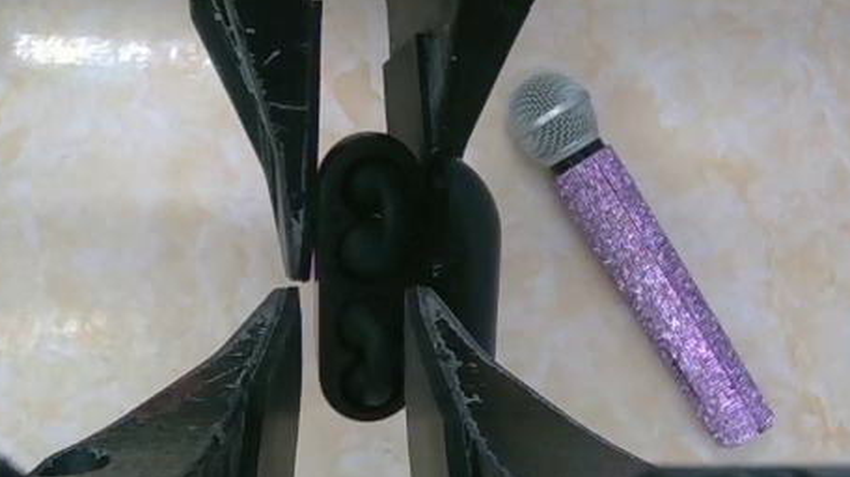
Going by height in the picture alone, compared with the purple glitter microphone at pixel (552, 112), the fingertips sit lower.
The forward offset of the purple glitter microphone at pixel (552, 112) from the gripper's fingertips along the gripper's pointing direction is 249 mm.
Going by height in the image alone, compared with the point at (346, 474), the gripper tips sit higher.
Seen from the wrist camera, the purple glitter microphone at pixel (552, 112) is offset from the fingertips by 105 mm right.
